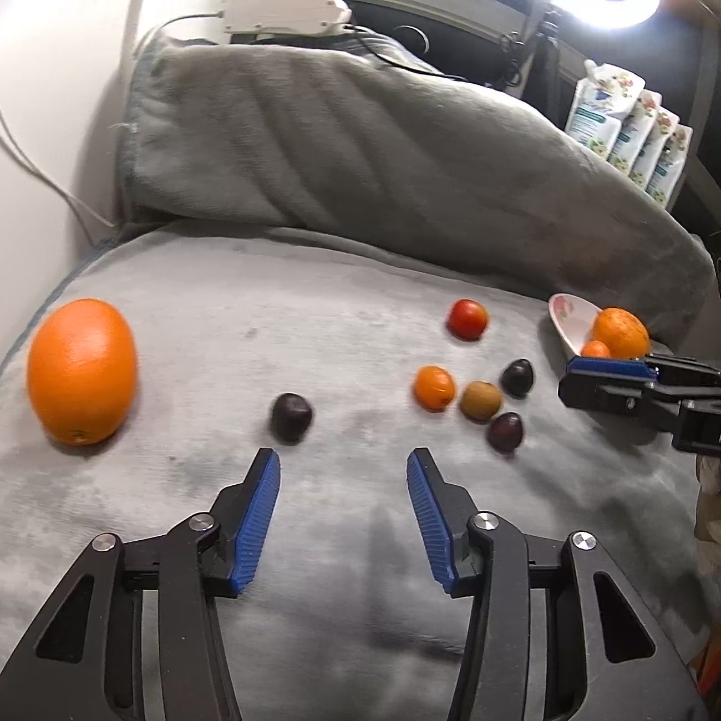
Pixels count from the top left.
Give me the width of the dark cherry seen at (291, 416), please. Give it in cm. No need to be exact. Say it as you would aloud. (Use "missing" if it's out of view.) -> Two centimetres.
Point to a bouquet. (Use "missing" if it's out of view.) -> missing
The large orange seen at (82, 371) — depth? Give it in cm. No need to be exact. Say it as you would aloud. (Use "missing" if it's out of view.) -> Twelve centimetres.
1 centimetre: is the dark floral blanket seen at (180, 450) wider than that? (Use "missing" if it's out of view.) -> missing
